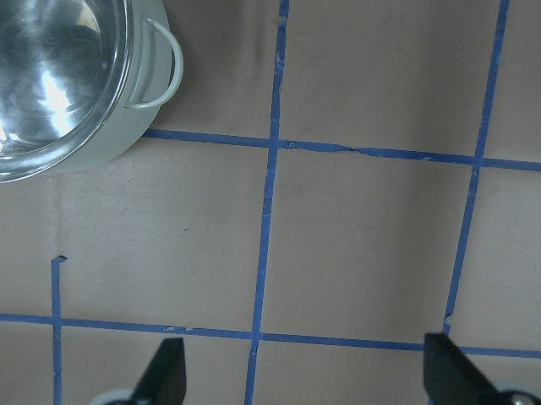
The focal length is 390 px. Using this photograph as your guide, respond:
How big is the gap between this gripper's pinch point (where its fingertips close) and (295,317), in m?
0.334

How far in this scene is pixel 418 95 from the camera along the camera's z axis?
1.424ft

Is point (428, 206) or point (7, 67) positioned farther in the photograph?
point (428, 206)

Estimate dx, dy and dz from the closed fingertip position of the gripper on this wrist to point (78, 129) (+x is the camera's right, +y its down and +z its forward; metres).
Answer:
(-0.166, -0.116, 0.153)

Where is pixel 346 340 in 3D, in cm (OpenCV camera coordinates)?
(9.2, 17.2, 48.9)

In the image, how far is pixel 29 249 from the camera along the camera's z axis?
0.463 meters

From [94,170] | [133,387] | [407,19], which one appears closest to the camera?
[407,19]

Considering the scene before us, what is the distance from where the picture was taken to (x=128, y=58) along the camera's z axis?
0.298 meters

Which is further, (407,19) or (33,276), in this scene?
(33,276)

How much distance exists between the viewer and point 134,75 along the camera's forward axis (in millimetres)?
310

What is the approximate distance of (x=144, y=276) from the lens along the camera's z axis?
47.1 cm

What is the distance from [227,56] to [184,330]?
1.071ft

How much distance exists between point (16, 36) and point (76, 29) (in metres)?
0.059

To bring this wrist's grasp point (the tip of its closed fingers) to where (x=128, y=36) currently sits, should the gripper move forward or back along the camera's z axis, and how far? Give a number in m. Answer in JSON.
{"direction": "forward", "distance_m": 0.134}

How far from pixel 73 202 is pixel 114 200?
47 millimetres

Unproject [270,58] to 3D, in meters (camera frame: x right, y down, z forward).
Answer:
(-0.001, -0.156, 0.425)

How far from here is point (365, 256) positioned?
0.468m

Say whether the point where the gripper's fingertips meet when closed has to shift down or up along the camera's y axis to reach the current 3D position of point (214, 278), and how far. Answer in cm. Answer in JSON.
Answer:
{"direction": "down", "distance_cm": 3.3}

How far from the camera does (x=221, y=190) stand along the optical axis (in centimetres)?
45.2

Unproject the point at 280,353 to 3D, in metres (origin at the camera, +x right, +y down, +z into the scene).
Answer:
(0.010, 0.188, 0.491)

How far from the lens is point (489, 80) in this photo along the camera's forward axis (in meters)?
0.432

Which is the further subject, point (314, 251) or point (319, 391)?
point (319, 391)

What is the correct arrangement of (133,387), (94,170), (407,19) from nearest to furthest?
(407,19), (94,170), (133,387)

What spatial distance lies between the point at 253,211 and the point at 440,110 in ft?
0.783

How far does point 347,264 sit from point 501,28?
310 millimetres

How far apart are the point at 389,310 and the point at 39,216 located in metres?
0.431

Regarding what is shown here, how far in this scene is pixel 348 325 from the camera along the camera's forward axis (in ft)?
1.591
